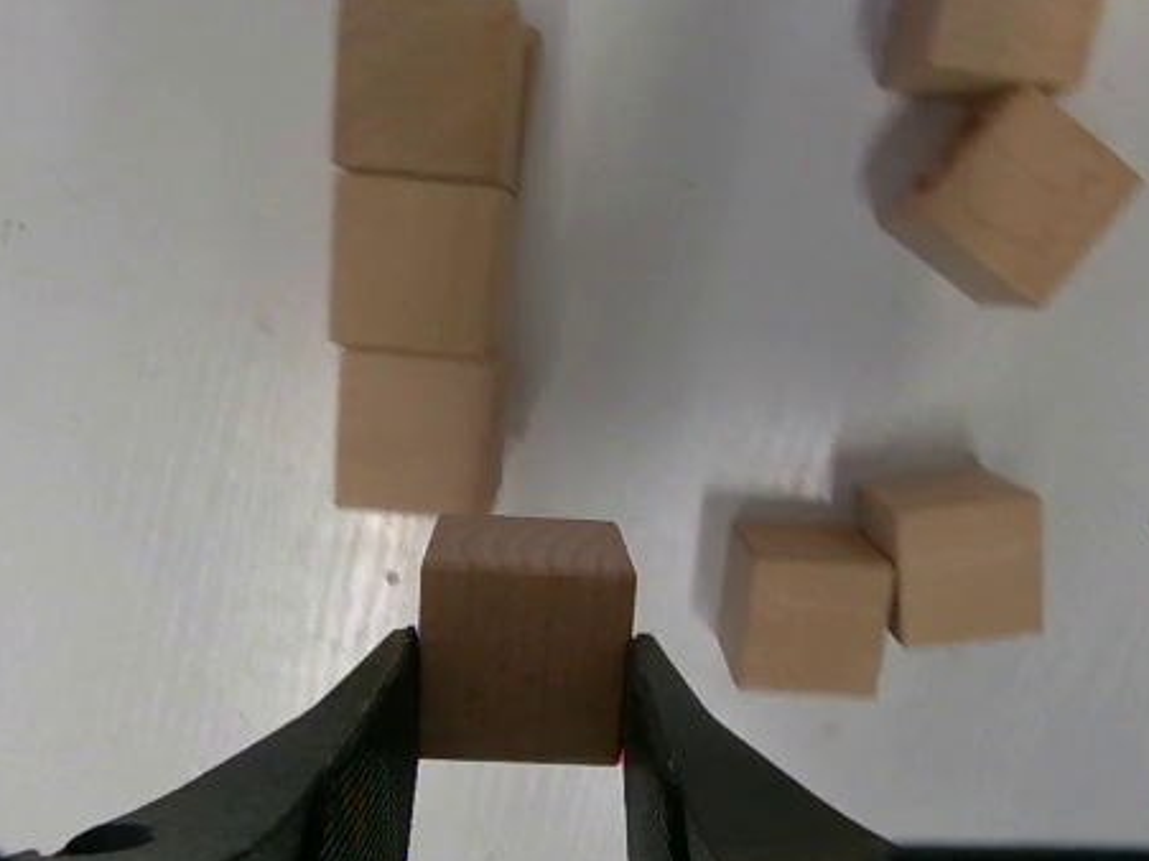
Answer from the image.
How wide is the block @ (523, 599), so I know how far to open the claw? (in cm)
~2.9 cm

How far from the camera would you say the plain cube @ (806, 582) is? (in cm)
~20.3 cm

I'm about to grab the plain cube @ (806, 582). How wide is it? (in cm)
~3.4 cm

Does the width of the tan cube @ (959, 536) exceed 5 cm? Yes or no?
no

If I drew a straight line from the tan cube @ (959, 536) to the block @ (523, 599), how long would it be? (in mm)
~105 mm

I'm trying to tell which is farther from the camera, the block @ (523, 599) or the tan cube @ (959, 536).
the tan cube

